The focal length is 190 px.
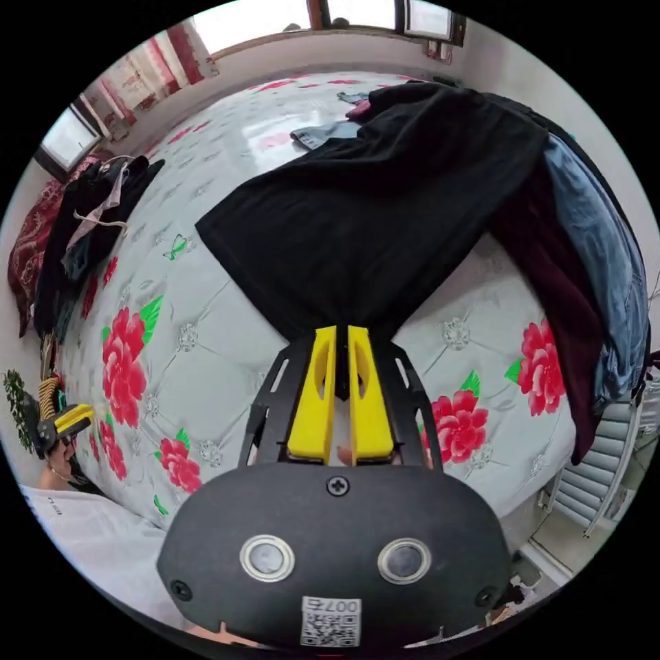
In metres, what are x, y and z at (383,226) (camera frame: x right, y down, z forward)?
(0.062, -0.131, 0.206)

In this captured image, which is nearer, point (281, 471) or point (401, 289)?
point (281, 471)

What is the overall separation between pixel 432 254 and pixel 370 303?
96 millimetres

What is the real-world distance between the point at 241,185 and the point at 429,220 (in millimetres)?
294

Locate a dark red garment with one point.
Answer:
[551,288]

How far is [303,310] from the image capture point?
0.200 m

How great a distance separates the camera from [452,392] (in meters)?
0.179

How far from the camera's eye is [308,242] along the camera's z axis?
0.211 meters

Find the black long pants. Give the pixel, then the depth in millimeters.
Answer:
(371, 199), 213 millimeters

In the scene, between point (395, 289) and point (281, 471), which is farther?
point (395, 289)

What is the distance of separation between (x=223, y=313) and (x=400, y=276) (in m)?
0.208

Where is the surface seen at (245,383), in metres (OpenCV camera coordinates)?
(-0.094, 0.051, 0.196)

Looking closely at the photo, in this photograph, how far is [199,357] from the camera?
0.675 ft

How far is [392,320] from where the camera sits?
0.638ft

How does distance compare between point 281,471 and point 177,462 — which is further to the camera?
point 177,462

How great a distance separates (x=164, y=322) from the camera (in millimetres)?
222

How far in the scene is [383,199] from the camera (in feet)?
0.694

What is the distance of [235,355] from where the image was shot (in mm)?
202

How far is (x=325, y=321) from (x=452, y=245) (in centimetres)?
17.7
